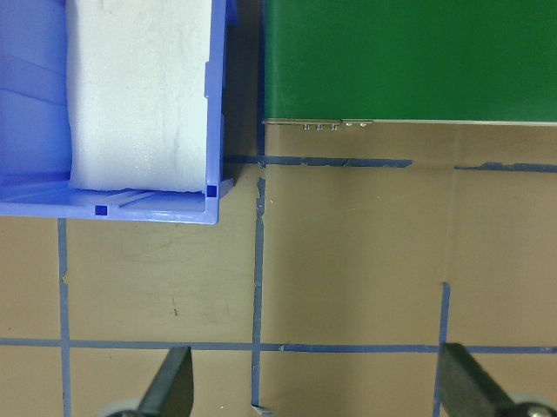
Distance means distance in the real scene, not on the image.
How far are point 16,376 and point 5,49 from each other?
1.306 ft

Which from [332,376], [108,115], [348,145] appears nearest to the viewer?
[108,115]

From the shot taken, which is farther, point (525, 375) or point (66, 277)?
point (525, 375)

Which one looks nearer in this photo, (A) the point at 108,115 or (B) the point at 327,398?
(A) the point at 108,115

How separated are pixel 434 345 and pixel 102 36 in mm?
539

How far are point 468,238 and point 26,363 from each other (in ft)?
1.894

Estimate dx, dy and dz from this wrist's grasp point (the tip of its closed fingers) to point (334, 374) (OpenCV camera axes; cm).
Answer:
(5.7, 15.6, 36.1)

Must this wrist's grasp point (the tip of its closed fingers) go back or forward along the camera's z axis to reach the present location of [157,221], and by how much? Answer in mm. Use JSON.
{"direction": "forward", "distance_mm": 186}

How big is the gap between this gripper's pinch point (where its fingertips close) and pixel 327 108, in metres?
0.296

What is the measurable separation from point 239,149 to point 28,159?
217 millimetres

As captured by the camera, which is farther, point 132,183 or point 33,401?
point 33,401

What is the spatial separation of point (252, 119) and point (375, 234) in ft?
0.673

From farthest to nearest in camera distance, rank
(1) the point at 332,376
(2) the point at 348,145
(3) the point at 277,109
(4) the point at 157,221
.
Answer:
(1) the point at 332,376 > (2) the point at 348,145 > (3) the point at 277,109 > (4) the point at 157,221

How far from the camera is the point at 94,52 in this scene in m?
0.431

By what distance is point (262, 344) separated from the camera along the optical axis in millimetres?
512

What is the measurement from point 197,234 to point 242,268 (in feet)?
0.226

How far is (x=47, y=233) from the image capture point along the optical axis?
1.596ft

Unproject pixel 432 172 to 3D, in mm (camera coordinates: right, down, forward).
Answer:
(185, -46, 493)

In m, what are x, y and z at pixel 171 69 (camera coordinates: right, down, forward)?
(-0.119, -0.153, 0.436)

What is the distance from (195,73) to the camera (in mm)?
438

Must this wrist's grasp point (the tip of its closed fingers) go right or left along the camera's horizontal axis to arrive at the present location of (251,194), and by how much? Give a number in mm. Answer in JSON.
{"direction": "left", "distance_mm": 49}

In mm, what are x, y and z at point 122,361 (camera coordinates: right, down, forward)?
(-200, 192, 510)

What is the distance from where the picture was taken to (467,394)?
121 mm

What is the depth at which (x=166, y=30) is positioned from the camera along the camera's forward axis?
1.417ft

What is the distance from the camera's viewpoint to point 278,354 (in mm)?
515

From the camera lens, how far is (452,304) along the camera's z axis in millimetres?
515

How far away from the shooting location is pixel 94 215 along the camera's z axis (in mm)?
345
